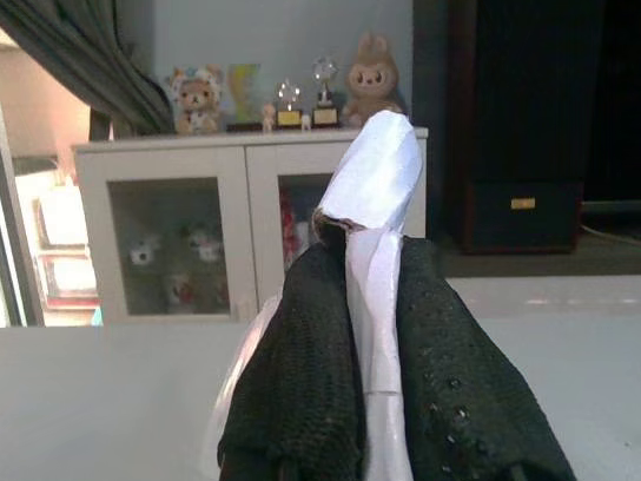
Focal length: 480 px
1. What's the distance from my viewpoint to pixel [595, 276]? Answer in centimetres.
91.7 cm
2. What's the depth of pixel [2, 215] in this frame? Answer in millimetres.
1351 mm
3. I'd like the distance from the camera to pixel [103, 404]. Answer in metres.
0.376 m
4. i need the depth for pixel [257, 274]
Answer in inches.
39.2 in
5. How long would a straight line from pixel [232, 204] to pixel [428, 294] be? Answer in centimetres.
91.5 cm
